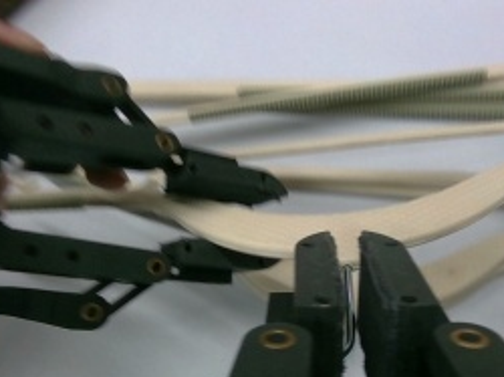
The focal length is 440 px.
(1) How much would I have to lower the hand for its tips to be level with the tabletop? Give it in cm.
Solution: 7.2
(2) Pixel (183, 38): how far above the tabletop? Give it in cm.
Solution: 0.0
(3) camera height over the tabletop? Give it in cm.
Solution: 17.4
